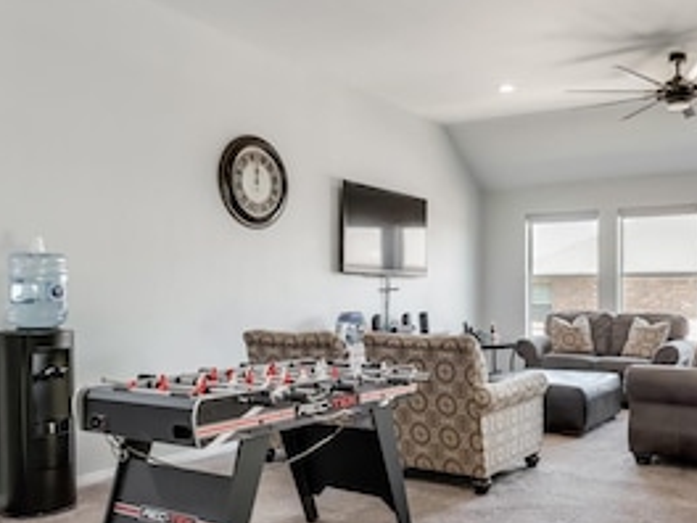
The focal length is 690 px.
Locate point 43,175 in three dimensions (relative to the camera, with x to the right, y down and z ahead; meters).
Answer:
(-1.61, -0.45, 4.10)

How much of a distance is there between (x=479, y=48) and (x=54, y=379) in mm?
3544

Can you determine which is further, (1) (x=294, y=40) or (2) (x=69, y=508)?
(1) (x=294, y=40)

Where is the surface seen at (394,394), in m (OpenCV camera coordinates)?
(0.22, 0.59, 3.01)

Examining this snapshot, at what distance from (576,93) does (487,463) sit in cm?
376

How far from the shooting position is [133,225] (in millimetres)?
4509

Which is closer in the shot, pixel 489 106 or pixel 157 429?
pixel 157 429

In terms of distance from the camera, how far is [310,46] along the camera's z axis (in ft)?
17.2

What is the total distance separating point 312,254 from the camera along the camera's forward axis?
5741 mm

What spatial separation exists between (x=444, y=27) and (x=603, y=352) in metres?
3.92

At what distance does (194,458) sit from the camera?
461 cm

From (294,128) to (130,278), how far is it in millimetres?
1879

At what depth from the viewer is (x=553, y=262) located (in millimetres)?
7972

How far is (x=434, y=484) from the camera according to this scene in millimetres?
3962

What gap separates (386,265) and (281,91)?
6.01ft

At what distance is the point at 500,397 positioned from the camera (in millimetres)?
3812

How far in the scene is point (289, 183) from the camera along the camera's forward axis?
18.2 ft

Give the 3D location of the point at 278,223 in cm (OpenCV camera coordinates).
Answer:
(-48, -28, 546)

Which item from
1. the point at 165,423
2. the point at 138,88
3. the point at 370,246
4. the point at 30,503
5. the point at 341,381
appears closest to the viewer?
the point at 165,423

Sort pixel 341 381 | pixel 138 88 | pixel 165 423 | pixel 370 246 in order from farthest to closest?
pixel 370 246
pixel 138 88
pixel 341 381
pixel 165 423

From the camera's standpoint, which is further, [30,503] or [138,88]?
[138,88]

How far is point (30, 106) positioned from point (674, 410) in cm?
409

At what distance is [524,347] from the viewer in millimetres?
6910
